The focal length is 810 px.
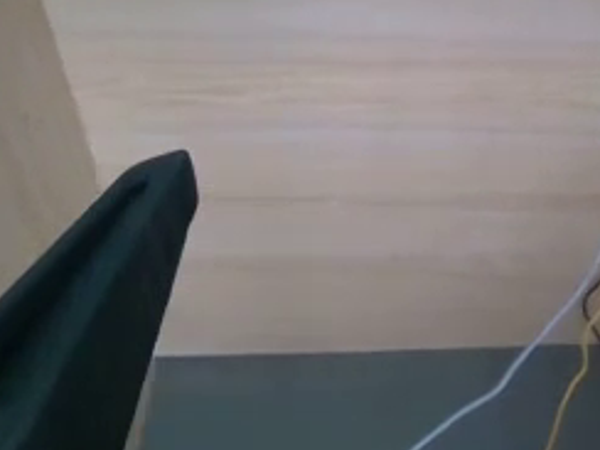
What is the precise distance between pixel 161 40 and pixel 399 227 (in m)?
0.348

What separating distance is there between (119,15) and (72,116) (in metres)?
0.117

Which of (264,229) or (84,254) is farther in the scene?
(264,229)

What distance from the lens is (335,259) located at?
100.2 centimetres

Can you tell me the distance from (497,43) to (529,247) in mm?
312

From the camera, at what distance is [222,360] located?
1.143 m

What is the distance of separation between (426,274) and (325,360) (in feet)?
0.672

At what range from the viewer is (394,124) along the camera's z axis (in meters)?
0.842

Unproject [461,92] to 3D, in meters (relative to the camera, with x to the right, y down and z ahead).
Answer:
(0.161, -0.132, 0.805)

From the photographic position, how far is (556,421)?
1.052 meters

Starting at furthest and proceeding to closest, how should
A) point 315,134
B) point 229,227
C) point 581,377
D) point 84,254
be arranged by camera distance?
1. point 581,377
2. point 229,227
3. point 315,134
4. point 84,254

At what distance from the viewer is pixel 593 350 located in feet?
3.635

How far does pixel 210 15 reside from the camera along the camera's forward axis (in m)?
0.754

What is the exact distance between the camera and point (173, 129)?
0.853m

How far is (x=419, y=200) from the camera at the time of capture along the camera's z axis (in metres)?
0.923

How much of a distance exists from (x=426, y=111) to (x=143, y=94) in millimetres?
277

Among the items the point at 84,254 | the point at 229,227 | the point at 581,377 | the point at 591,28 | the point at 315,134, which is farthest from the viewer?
the point at 581,377

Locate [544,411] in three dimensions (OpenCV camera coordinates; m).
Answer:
(0.327, 0.255, 1.061)

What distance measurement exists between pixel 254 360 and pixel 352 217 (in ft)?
0.976

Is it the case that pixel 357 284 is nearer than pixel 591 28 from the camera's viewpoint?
No

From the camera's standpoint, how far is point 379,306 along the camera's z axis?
3.523 ft

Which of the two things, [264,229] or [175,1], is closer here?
[175,1]

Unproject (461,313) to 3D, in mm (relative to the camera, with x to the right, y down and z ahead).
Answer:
(216, 122, 1080)
